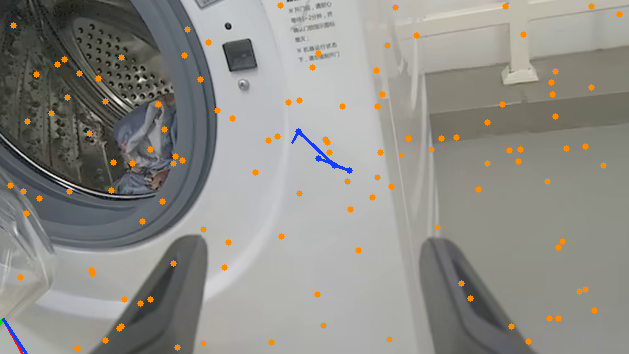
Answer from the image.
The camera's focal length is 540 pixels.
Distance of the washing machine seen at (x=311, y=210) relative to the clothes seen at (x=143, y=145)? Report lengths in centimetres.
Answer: I get 26.1 centimetres.
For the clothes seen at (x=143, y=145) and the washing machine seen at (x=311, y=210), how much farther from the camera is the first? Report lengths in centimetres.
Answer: The clothes seen at (x=143, y=145) are farther by 16.6 centimetres.
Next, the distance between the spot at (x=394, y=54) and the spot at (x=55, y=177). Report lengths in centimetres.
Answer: It comes to 39.7 centimetres.
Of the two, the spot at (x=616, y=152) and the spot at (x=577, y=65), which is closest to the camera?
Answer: It's the spot at (x=616, y=152).
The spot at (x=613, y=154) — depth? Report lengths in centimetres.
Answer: I'd say 100.4 centimetres.
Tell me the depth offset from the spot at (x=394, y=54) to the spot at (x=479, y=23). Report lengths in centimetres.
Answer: About 64.6 centimetres further away.
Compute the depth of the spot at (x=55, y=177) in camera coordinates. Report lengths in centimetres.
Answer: 59.4 centimetres.
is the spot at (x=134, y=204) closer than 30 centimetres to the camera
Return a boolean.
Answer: False
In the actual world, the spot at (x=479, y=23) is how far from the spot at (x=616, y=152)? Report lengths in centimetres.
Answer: The distance is about 36.1 centimetres.
